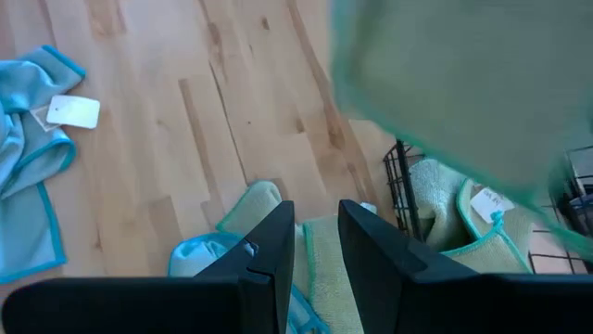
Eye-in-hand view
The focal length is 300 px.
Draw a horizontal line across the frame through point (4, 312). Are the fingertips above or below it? Above.
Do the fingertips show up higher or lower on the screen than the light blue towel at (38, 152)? Lower.
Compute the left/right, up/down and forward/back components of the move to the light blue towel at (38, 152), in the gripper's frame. Left 11.7 in / down 1.9 in / forward 8.7 in.
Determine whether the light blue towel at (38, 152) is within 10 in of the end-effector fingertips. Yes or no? No.
